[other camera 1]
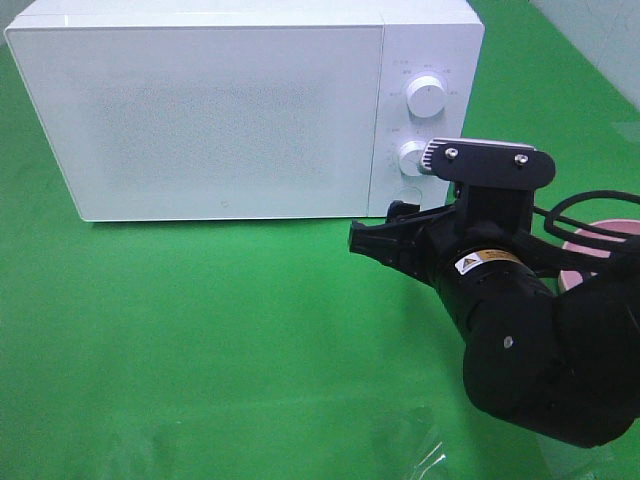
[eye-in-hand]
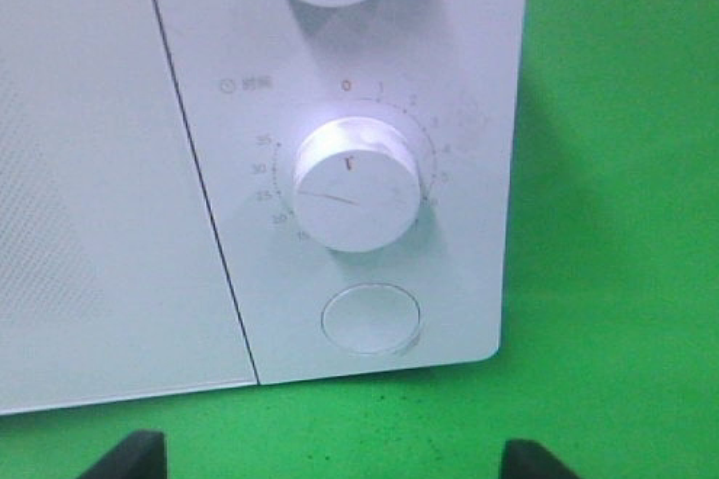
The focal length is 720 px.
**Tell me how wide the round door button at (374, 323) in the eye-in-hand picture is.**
1.4 in

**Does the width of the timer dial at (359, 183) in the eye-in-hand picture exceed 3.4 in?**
no

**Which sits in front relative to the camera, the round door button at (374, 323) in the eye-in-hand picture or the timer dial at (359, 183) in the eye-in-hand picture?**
the timer dial

